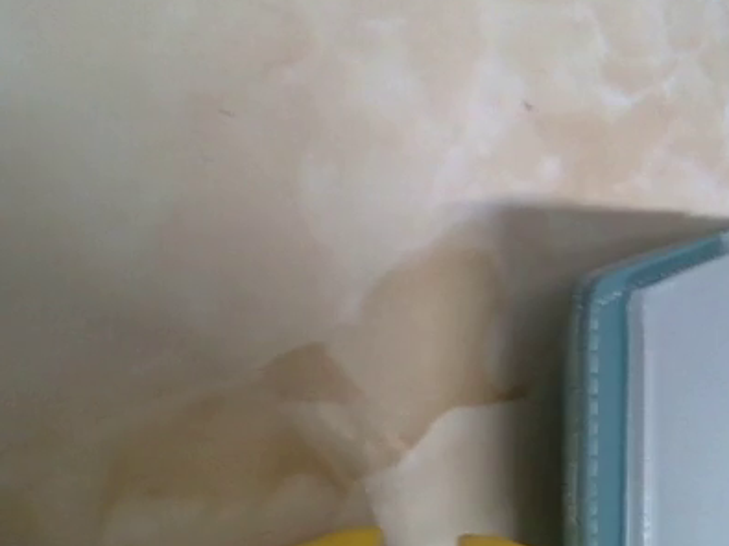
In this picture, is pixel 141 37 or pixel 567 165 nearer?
pixel 141 37

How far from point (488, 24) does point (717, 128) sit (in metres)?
0.07

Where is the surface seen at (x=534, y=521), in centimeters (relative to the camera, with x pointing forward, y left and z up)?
(11.5, -2.8, -4.0)

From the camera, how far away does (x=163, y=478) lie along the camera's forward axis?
0.257ft

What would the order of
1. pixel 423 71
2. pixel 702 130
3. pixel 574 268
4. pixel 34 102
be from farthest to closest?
pixel 702 130 → pixel 574 268 → pixel 423 71 → pixel 34 102

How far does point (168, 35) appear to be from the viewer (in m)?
0.08

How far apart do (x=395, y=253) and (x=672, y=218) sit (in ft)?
0.22

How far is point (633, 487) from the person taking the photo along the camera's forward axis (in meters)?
0.10

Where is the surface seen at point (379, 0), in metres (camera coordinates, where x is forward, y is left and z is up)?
(0.092, -0.002, 0.034)

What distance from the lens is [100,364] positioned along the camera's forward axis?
0.243 feet

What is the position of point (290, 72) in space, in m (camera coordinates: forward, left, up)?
(0.085, 0.008, 0.023)

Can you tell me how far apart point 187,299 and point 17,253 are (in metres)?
0.02

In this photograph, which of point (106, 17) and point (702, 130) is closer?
point (106, 17)

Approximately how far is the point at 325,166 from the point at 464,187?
0.075 ft

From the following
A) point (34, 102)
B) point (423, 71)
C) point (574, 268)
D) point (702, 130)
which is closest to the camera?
point (34, 102)

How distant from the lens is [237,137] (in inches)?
3.21

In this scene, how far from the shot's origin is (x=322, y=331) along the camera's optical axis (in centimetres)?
8.9

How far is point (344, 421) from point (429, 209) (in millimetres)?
30

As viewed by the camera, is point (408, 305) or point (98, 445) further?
point (408, 305)

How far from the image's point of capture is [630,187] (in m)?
0.12

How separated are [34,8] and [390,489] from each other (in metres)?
0.07

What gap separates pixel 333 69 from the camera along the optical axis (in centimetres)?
8.8

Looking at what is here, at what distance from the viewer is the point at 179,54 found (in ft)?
0.25
